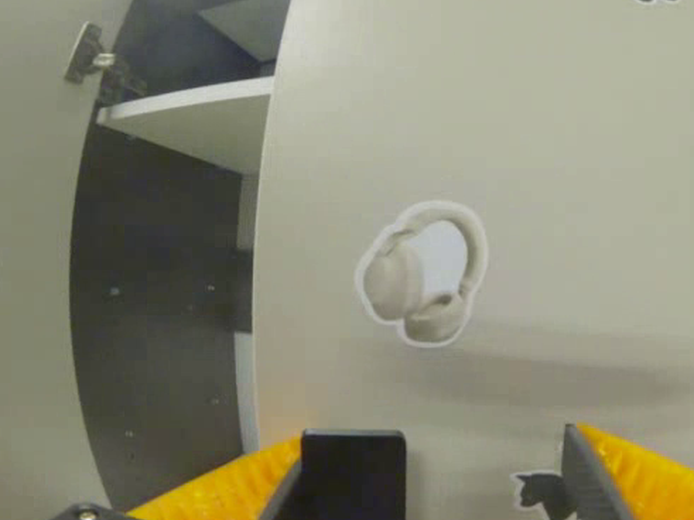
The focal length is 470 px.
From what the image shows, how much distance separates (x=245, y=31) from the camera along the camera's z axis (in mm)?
458

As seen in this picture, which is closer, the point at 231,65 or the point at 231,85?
the point at 231,85

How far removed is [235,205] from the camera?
0.546m

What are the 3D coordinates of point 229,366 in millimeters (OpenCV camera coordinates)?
(-154, 152, 553)

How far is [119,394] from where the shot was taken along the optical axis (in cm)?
38.1

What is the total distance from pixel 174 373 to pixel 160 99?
1.033ft

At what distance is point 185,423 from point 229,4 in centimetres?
50.8

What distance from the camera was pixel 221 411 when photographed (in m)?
0.533

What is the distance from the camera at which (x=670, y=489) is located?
3.22 inches

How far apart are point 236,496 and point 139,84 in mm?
400

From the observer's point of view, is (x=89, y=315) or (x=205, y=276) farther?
(x=205, y=276)

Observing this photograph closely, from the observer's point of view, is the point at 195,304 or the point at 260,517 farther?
the point at 195,304

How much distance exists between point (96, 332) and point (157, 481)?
0.202 m

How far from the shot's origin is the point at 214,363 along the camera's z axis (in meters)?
0.525

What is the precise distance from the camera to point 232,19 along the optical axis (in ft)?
1.389

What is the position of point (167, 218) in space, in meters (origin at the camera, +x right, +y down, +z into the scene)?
(-0.189, -0.047, 0.445)

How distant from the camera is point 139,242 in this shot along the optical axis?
0.412 metres

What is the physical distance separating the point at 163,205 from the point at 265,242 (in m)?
0.315

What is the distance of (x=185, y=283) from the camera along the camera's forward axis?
479 mm

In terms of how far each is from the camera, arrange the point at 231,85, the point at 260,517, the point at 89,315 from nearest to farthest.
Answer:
the point at 260,517
the point at 231,85
the point at 89,315

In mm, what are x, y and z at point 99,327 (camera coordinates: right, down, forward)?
(-226, 68, 362)

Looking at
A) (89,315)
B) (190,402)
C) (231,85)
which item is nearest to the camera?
(231,85)

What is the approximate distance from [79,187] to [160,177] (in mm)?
108
